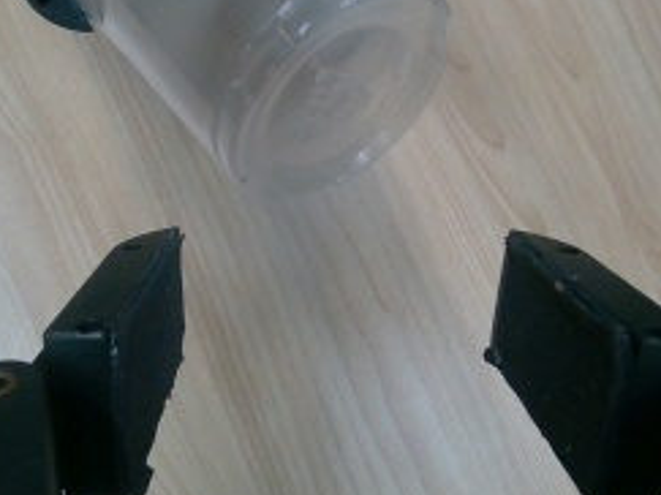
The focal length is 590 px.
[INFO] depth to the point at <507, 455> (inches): 11.0
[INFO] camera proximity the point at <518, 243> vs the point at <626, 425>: point at <626, 425>
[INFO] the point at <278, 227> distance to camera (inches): 10.3
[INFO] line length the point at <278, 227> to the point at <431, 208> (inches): 3.0
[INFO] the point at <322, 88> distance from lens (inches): 4.1
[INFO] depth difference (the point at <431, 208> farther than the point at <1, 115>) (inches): 2.2
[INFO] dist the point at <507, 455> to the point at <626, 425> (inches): 8.7
